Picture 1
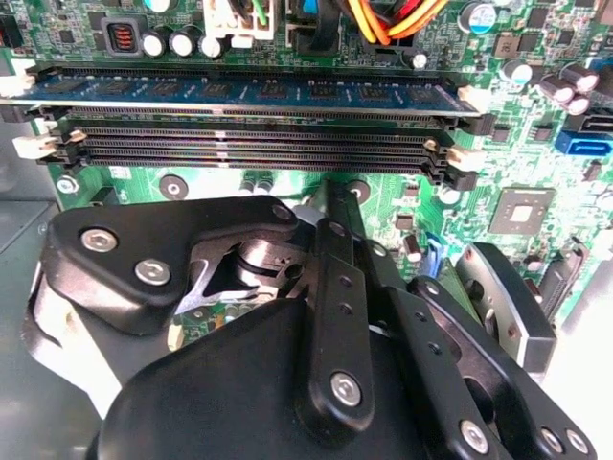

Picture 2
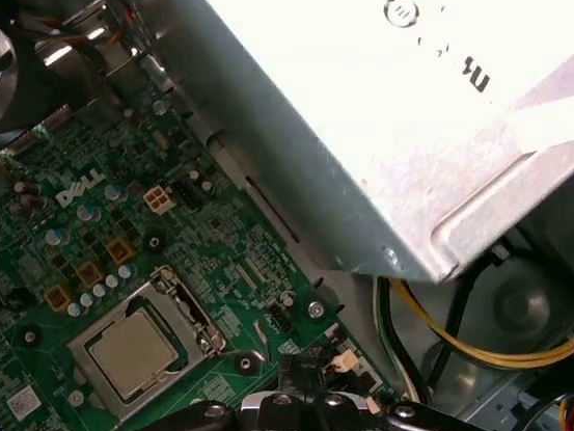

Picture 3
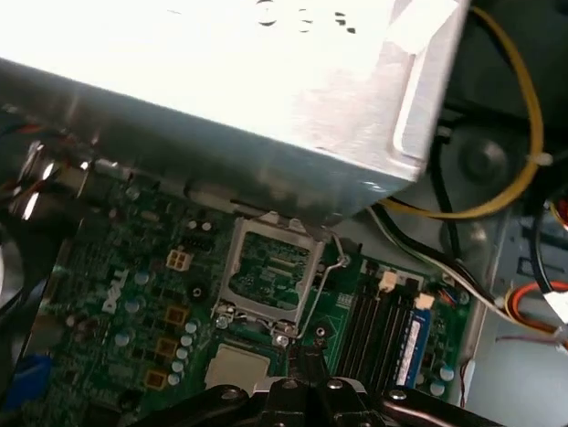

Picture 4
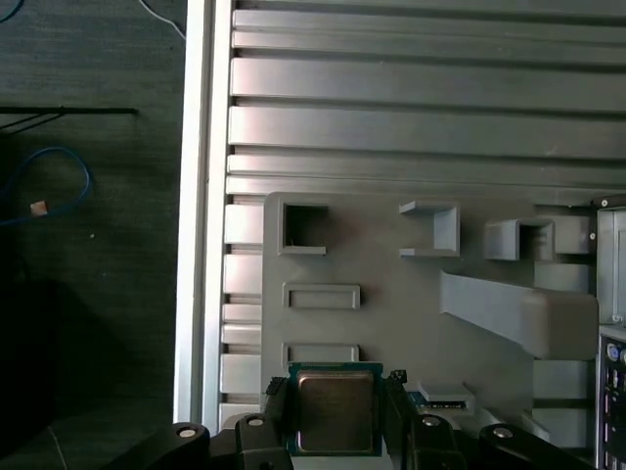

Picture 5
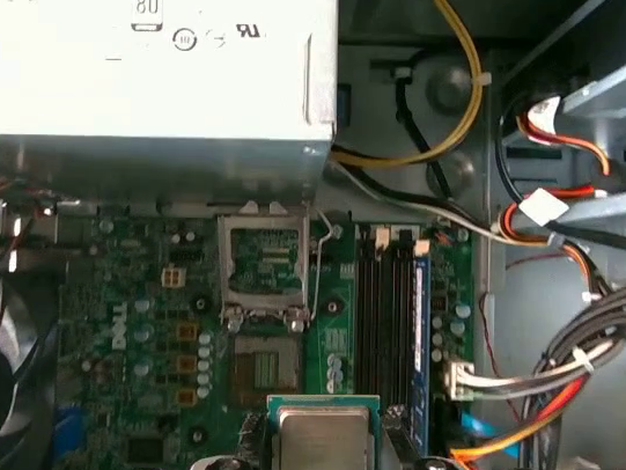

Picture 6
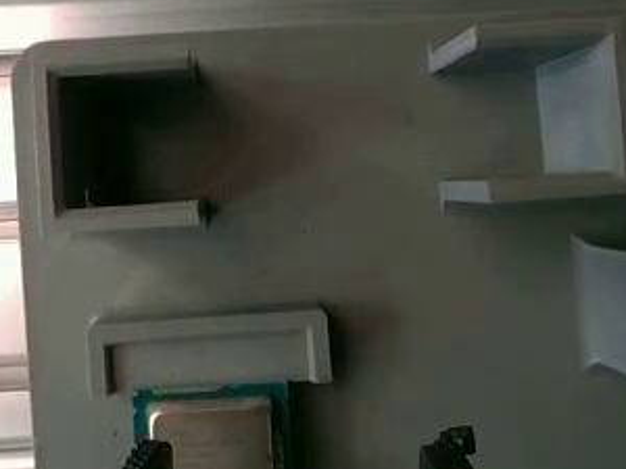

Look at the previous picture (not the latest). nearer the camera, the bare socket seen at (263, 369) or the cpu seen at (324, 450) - The cpu
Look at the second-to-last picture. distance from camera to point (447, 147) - 0.223 metres
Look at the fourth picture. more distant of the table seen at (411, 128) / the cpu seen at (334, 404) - The table
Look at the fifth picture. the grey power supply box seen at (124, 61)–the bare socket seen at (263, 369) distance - 0.183 metres
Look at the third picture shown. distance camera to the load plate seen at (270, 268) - 0.213 metres
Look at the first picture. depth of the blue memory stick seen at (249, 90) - 0.114 metres
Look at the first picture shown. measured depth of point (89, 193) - 0.159 metres
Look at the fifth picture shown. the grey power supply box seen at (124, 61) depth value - 0.123 metres
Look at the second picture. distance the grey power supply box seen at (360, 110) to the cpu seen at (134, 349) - 0.170 metres
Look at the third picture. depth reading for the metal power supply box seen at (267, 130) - 0.076 metres
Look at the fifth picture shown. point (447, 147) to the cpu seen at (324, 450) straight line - 0.149 metres
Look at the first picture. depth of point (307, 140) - 0.141 metres
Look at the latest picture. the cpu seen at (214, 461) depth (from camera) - 0.201 metres
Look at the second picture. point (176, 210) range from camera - 0.209 metres
